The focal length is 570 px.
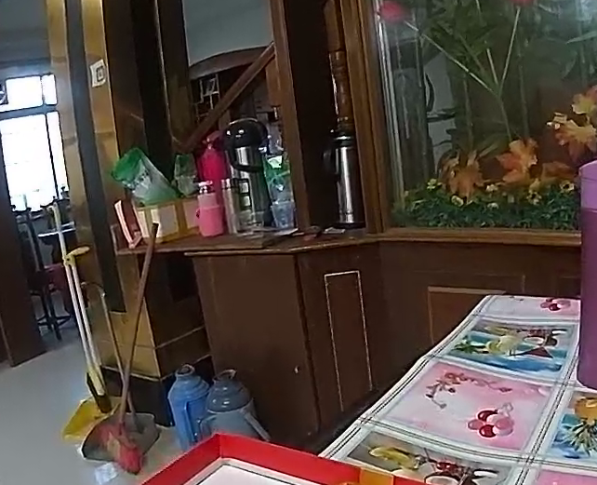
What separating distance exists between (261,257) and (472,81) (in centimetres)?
78.4

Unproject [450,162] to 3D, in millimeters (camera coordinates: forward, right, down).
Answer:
(1575, 420, -236)

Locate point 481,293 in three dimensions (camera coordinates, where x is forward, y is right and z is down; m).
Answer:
(1.486, 0.490, 0.127)

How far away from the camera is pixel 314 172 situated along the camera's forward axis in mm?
1778

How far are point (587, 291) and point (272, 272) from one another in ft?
4.070

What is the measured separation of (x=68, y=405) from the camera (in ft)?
8.666

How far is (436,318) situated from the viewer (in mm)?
1578

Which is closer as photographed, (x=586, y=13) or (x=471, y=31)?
(x=586, y=13)

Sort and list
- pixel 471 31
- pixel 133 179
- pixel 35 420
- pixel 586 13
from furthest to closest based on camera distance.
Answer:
1. pixel 35 420
2. pixel 133 179
3. pixel 471 31
4. pixel 586 13

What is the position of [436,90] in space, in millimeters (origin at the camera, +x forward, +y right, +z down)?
(1558, 376, -441)

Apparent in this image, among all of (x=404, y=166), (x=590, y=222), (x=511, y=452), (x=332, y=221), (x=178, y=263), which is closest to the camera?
(x=511, y=452)

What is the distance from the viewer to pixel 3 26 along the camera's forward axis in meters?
4.234

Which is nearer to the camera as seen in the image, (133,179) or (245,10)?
(133,179)

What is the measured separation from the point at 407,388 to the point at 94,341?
2149mm

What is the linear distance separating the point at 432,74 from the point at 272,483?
1.391 m

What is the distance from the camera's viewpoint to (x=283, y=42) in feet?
5.585

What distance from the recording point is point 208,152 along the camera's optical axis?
2.133 metres

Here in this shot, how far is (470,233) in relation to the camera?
1473 millimetres

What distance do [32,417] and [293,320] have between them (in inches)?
66.85

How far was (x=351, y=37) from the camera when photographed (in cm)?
159.6

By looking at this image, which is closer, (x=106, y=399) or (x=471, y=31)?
(x=471, y=31)

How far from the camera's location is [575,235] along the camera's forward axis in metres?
1.313

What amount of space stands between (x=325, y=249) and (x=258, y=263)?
21.2 centimetres
